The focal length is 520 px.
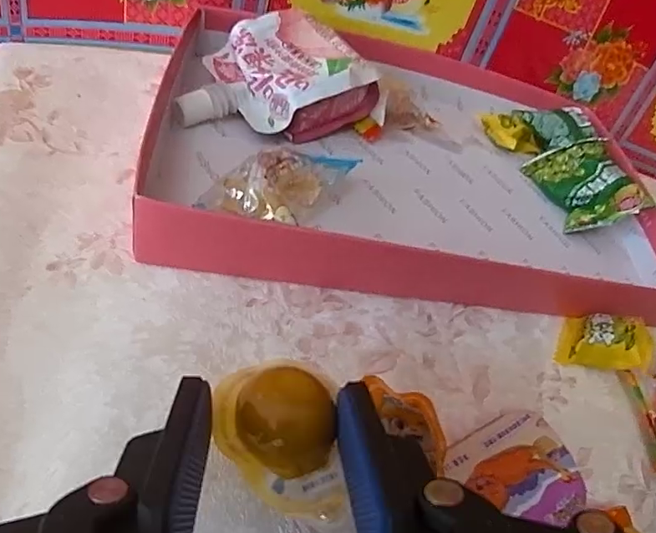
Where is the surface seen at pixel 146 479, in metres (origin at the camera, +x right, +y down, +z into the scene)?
(-0.031, 0.038, 0.080)

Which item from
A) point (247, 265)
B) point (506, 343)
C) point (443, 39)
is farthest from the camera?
point (443, 39)

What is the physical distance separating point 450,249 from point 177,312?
12.5cm

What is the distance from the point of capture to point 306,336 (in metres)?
0.179

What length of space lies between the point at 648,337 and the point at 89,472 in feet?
0.731

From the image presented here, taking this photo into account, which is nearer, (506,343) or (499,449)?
(499,449)

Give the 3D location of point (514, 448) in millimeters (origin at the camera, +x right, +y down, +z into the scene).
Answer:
(62, 59, 153)

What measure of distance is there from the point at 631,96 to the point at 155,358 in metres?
0.368

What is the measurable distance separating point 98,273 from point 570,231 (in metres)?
0.241

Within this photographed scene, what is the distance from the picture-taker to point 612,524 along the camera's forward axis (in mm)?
68

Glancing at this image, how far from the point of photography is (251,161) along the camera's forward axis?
8.21 inches

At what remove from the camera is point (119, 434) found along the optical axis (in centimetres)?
13.6

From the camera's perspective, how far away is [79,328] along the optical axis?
0.154 meters

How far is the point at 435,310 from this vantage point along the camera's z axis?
0.666 ft

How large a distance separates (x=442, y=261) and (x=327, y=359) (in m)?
0.054

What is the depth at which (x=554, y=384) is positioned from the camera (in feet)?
0.642

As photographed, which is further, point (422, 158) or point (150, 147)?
point (422, 158)

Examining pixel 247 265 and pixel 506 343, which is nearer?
pixel 247 265

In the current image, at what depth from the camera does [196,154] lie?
221 millimetres

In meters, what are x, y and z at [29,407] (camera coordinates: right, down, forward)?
(-0.089, 0.043, 0.131)

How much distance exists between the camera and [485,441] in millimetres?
152

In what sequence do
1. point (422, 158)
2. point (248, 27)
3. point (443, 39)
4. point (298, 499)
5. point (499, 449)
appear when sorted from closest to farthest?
1. point (298, 499)
2. point (499, 449)
3. point (248, 27)
4. point (422, 158)
5. point (443, 39)
